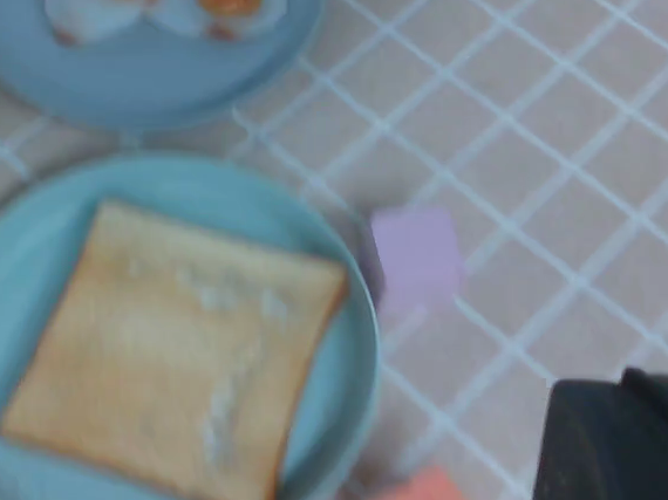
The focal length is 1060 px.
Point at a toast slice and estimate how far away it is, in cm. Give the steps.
Pixel: (159, 388)
Edge pixels: (131, 478), (214, 232)
Size in the image = sqrt((214 - 131)**2 + (478 - 232)**2) = 260 px
True size ~ 11.1 cm
Depth = focal length * true size / size in the image = 1060 * 11.1 / 260 = 45.3 cm
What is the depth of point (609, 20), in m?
0.580
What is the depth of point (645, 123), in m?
0.544
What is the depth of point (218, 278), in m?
0.454
